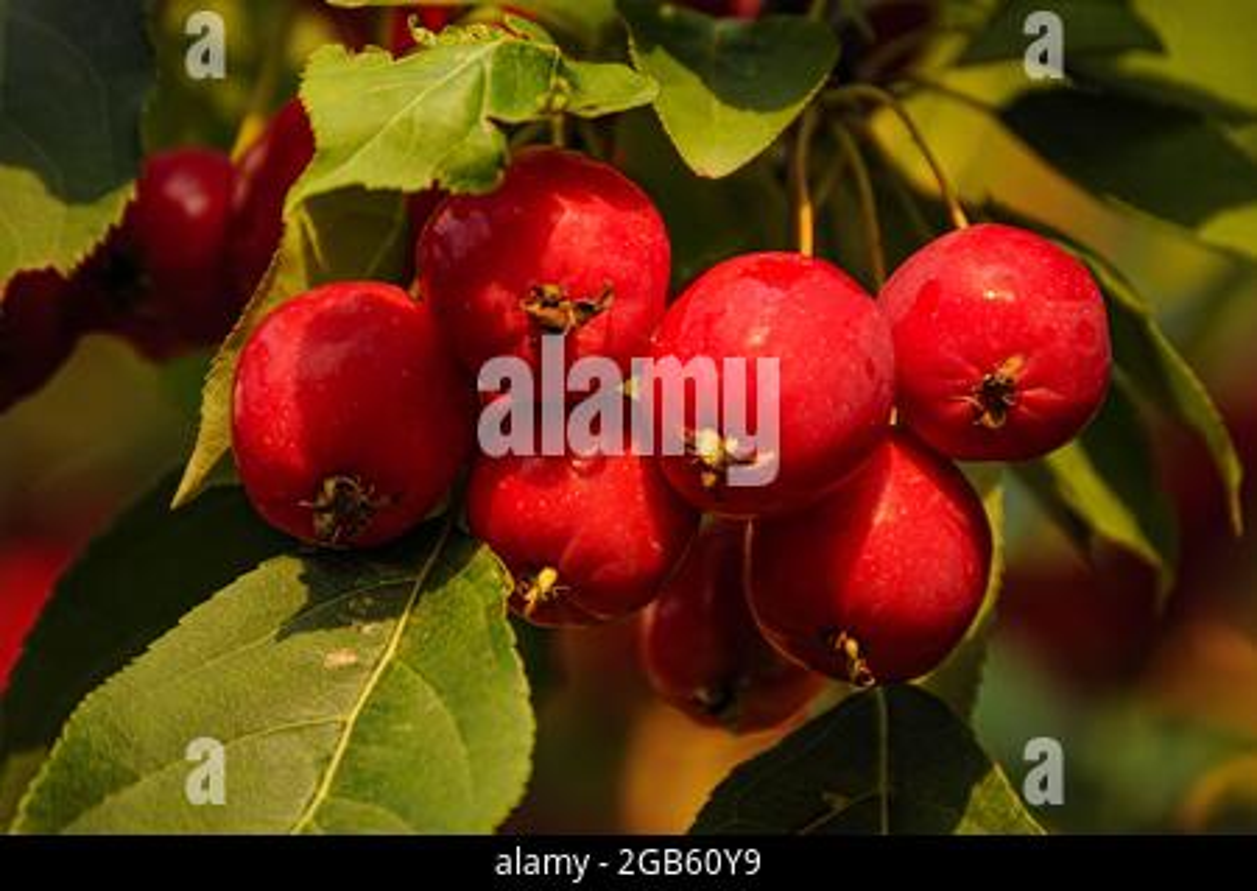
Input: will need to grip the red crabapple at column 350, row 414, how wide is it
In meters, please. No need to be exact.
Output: 0.03 meters
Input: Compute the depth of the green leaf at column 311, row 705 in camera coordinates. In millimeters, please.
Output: 332 millimeters
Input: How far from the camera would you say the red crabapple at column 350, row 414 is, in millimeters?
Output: 323 millimeters
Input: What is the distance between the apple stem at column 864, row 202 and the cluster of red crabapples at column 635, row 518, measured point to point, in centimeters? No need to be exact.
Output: 6 centimeters
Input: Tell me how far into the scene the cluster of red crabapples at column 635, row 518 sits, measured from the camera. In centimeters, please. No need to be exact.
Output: 33 centimeters
